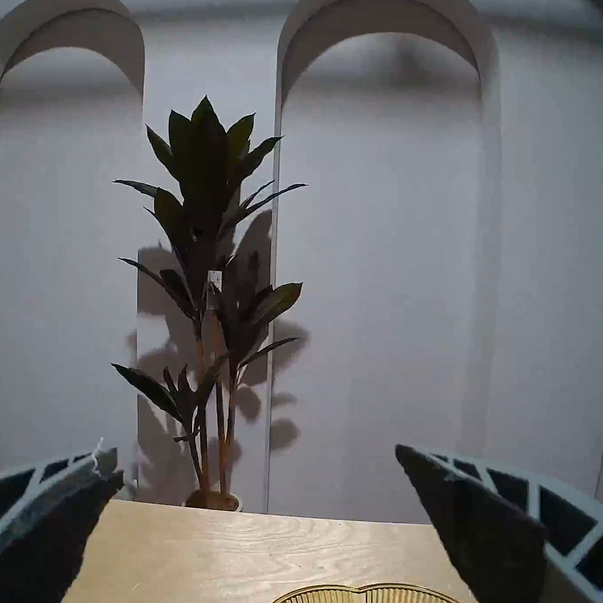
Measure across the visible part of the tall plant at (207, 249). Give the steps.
Real span ≈ 122.0 cm
Endpoints: (200, 490), (212, 106)
Apparent span = √((212 - 200)² + (490 - 106)²) = 384 px
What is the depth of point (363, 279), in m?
1.674
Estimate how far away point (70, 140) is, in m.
1.717
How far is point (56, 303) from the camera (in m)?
1.786
